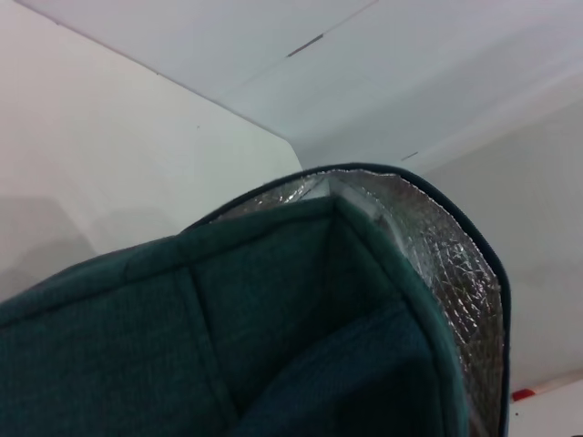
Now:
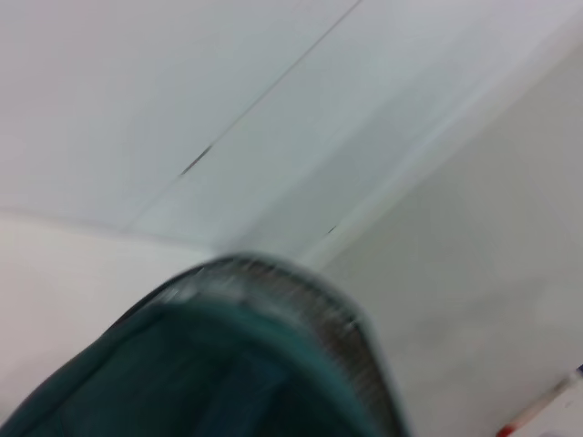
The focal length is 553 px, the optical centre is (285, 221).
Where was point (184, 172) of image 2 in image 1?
[284, 58]
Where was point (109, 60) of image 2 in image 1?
out of view
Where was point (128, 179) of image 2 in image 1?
[229, 52]
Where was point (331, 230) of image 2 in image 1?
[406, 157]
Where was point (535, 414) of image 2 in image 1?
[558, 387]
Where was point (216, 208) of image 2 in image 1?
[303, 105]
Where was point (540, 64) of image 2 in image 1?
out of view
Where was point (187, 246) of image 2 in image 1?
[265, 137]
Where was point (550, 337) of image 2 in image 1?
out of view
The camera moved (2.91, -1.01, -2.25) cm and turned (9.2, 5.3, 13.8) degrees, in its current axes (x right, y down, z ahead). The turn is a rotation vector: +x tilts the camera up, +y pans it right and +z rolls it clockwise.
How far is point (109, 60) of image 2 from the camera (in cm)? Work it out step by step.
Match in image 1: out of view, so can't triangulate
Depth ≈ 41.6 cm
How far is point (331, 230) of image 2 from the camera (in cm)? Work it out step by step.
Match in image 1: (406, 157)
Lens distortion: small
Without the rotation = (406, 157) rotated by (-9.2, -5.3, -13.8) degrees = (345, 225)
Shift in x = 345 - 331 = 14 px
Pixels from centre = 345 - 285 = 60 px
Depth = (focal length × move right - pixels from centre × move ahead) / shift = (553 × 2.91 - 60 × (-2.25)) / 14 = (1609.23 - (-135)) / 14 = 1744.23 / 14 = 124.6 cm
